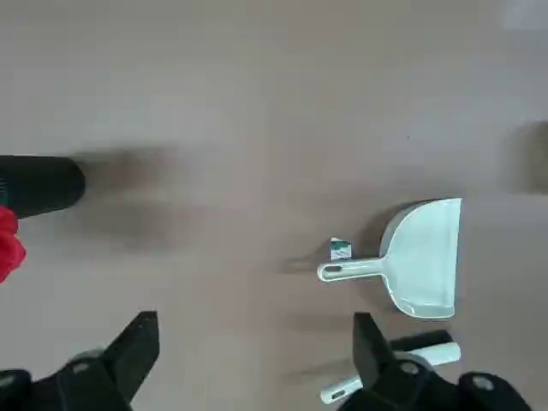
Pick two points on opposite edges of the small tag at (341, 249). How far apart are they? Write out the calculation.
Physical span ~ 4.1 cm
Opposite edges: (330, 249), (351, 249)
Span in pixels = 351 - 330 = 21 px
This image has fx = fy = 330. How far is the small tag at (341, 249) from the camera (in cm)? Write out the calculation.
Distance = focal length * physical span / span in pixels = 330 * 4.1 / 21 = 64.4 cm
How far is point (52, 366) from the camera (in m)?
0.65
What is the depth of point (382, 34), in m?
0.59
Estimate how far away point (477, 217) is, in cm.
64.1
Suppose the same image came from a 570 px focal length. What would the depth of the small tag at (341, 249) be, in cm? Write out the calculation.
Distance = focal length * physical span / span in pixels = 570 * 4.1 / 21 = 111.3 cm
